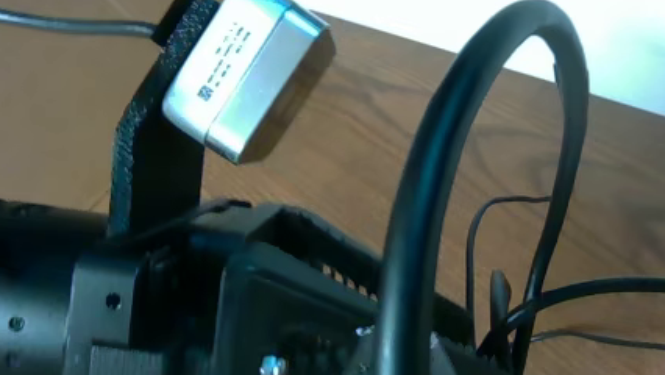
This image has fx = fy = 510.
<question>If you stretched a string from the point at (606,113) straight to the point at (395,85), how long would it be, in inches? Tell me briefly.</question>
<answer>Taking depth into account, the point at (606,113) and the point at (395,85) are 10.8 inches apart.</answer>
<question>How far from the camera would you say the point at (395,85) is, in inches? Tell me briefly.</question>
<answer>The z-distance from the camera to the point at (395,85) is 26.2 inches.</answer>
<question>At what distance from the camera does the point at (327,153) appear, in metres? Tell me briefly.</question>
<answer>The range from the camera to the point at (327,153) is 0.662 metres.</answer>
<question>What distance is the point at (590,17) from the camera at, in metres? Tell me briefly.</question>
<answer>The point at (590,17) is at a depth of 0.419 metres.</answer>
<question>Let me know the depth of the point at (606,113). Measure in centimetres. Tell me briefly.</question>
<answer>The camera is separated from the point at (606,113) by 47.6 centimetres.</answer>
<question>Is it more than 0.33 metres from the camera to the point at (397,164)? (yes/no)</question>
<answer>yes</answer>
